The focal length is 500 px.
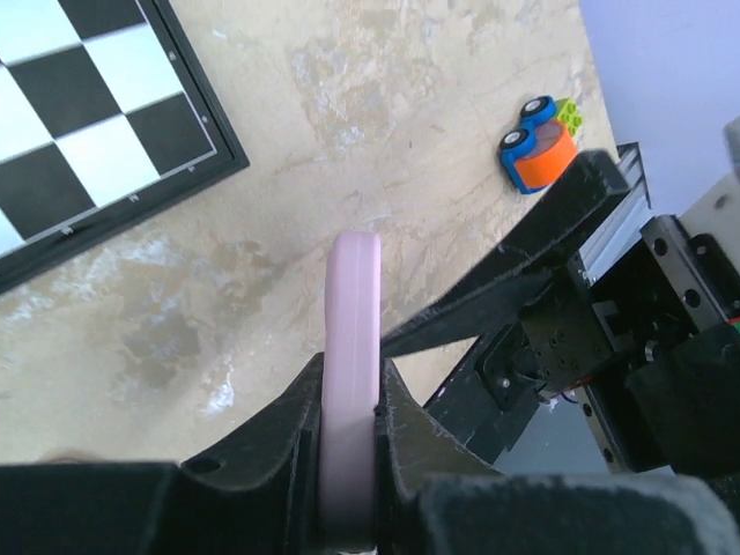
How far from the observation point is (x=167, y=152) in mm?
270

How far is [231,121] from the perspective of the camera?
1.023ft

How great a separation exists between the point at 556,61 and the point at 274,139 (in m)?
0.36

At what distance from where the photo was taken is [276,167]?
13.10 inches

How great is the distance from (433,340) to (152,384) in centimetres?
17.4

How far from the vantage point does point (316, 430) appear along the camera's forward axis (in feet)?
0.32

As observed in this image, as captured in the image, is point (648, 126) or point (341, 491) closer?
point (341, 491)

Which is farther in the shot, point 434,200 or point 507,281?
point 434,200

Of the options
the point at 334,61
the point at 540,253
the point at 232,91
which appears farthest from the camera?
the point at 334,61

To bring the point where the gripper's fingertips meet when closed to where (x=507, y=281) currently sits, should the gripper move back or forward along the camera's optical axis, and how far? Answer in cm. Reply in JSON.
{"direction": "forward", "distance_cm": 4.7}

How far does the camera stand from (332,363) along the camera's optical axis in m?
0.12

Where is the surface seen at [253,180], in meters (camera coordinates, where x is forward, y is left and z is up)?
(0.324, 0.075, 0.062)

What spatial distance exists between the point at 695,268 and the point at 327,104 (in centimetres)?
26.9

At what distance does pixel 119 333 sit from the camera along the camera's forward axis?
0.28 meters

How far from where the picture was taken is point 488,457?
48.1 centimetres

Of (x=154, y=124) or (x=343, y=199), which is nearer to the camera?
(x=154, y=124)

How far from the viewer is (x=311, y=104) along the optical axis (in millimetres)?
347

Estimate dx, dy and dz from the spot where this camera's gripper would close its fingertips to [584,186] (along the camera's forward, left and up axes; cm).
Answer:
(2.2, -7.9, 5.7)

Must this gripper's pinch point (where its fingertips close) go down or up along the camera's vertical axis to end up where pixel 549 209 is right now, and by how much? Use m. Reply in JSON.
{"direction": "up", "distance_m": 0.051}

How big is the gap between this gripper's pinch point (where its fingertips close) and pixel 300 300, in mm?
207

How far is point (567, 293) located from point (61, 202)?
0.780ft

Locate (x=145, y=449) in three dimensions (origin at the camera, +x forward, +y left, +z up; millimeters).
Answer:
(291, 132, -101)

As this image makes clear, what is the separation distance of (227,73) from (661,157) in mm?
570

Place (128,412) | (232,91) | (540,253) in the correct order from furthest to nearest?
(232,91) → (128,412) → (540,253)

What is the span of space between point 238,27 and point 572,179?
0.24m

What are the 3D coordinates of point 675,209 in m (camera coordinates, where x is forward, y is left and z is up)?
(0.664, -0.417, 0.092)

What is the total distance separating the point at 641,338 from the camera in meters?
0.19
